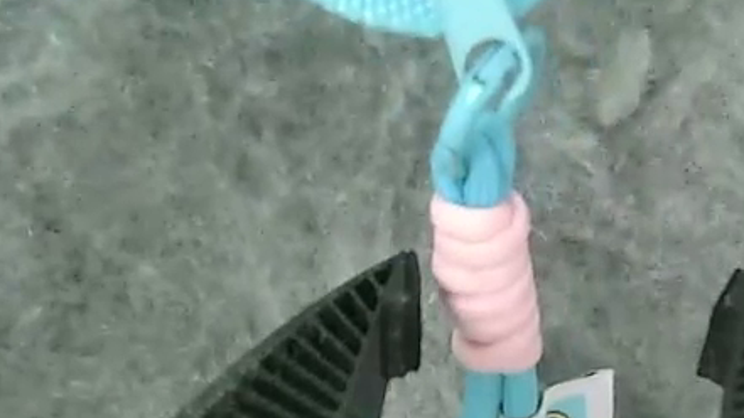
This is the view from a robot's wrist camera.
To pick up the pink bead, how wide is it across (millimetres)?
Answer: 15
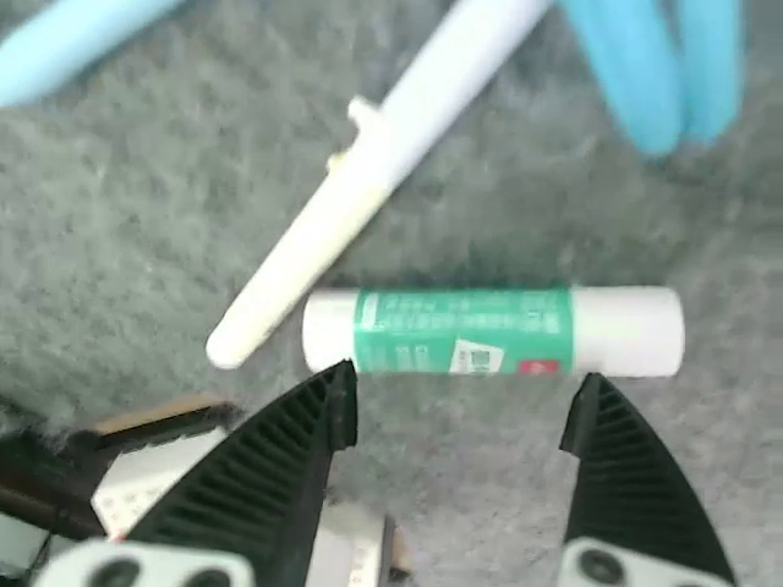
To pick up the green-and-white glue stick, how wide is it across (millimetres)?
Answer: 22
